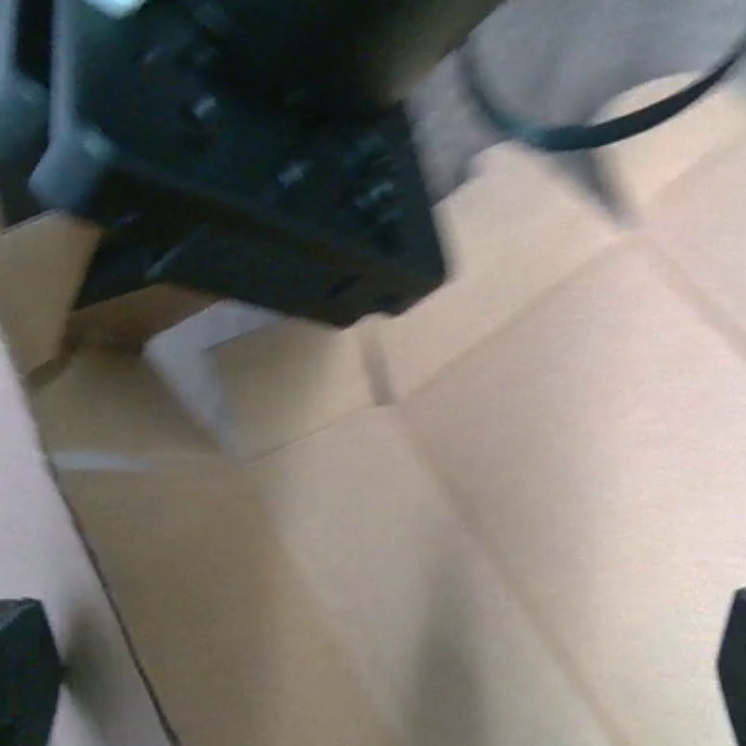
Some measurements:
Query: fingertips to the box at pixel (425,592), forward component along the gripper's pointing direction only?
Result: 10.9 centimeters.
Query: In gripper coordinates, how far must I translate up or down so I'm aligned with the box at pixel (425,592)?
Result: 8.9 centimeters down.
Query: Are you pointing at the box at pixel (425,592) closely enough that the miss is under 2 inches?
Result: No.
